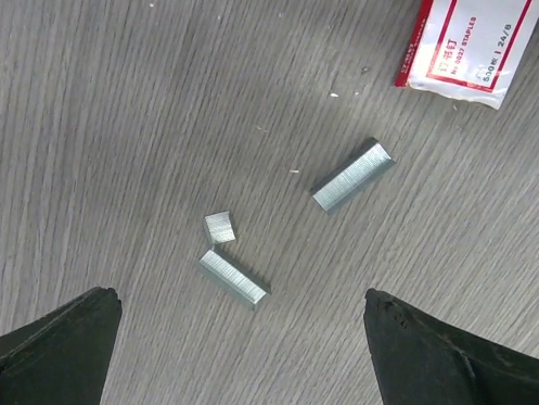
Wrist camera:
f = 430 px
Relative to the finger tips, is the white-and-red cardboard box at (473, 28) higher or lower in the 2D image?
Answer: The white-and-red cardboard box at (473, 28) is higher in the 2D image.
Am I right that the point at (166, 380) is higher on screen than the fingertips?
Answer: No.
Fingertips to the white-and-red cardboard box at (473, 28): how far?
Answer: I'd put it at 12.5 cm.
